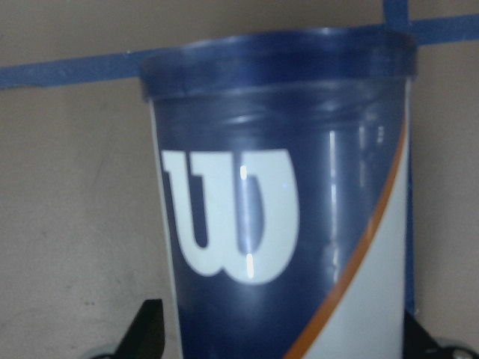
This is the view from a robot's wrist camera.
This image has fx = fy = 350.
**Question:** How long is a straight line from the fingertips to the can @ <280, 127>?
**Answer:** about 110 mm

